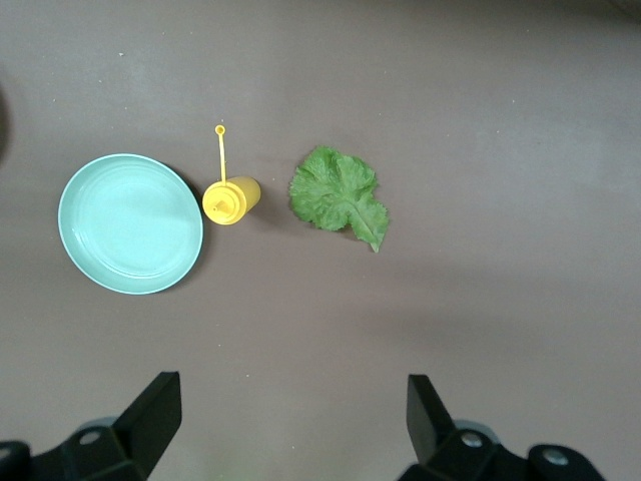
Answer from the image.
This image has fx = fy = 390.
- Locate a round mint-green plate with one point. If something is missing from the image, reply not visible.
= (131, 223)
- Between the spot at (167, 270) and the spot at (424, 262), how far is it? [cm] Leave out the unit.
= 37.8
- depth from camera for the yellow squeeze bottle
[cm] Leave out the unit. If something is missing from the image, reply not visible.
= 40.1
